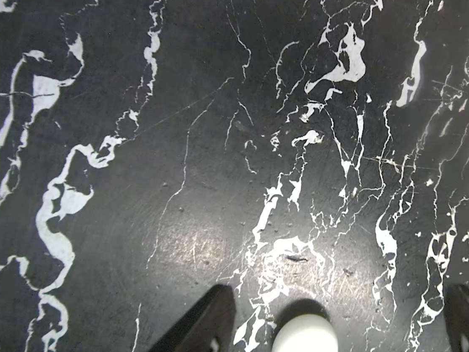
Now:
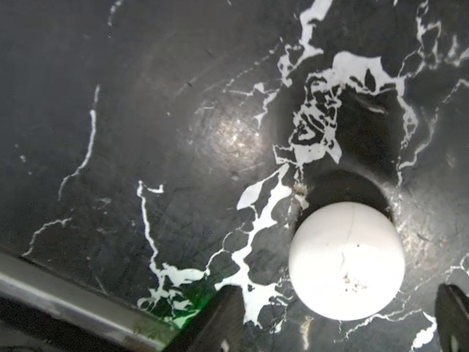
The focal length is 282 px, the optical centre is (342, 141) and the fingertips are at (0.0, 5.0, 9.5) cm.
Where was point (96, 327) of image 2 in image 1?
out of view
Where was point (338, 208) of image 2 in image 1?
[293, 322]
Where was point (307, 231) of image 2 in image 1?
[279, 343]
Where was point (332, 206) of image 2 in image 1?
[290, 322]
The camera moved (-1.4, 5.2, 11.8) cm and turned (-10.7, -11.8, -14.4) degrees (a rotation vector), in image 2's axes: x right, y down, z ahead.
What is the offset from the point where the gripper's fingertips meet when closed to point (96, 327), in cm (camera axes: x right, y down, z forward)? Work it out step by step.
Match in image 1: out of view, so can't triangulate
Depth: about 14.3 cm
Right of the camera: about -12.5 cm
Down from the camera: about 8.9 cm
From the fingertips = (right, down, depth) - fingertips = (-12.5, 8.9, 14.3) - (0.0, 5.0, 9.5) = (-12.5, 3.9, 4.8) cm
Would closing now pinch that exact spot? no
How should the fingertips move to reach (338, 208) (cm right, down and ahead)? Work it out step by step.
Match in image 1: (293, 322)
Lens distortion: small, but non-square pixels can throw off triangulation
Depth: about 11.6 cm
Right of the camera: about -0.2 cm
Down from the camera: about 2.6 cm
From the fingertips = (right, down, depth) - fingertips = (-0.2, 2.6, 11.6) - (0.0, 5.0, 9.5) = (-0.2, -2.4, 2.1) cm
Would closing now pinch that exact spot? no
